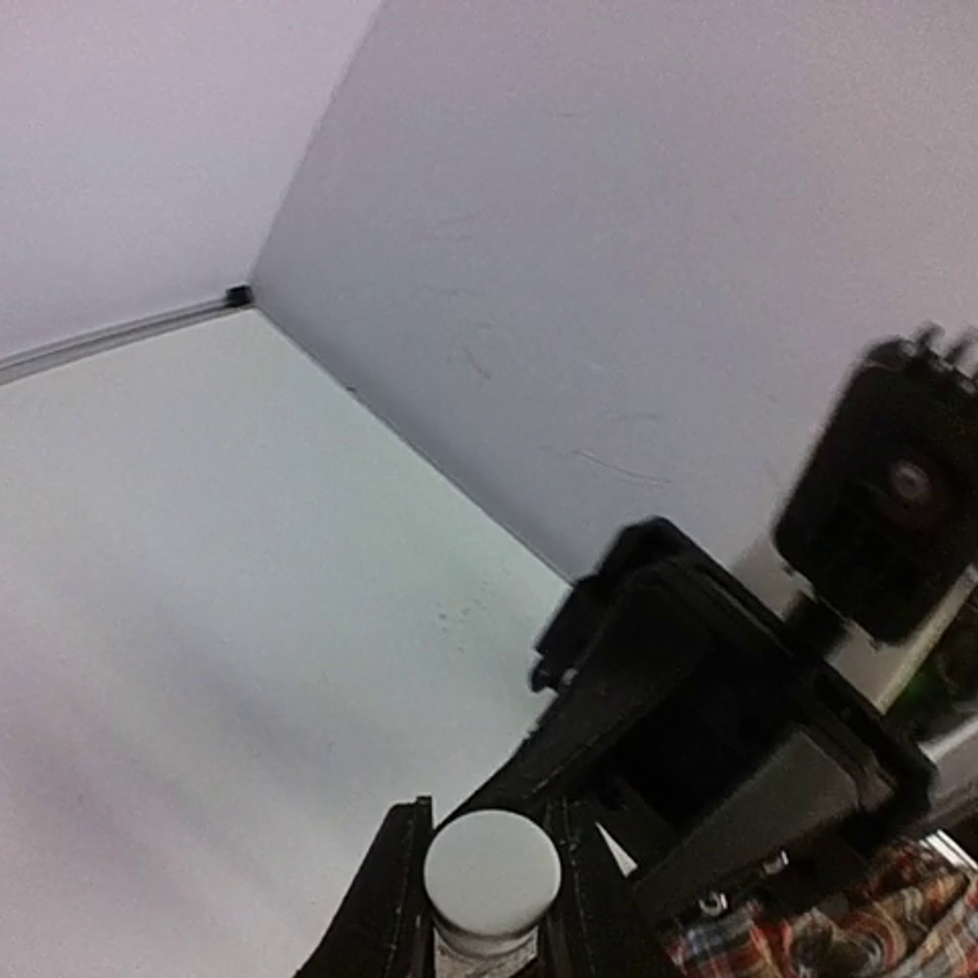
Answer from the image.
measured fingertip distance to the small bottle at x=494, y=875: 1 in
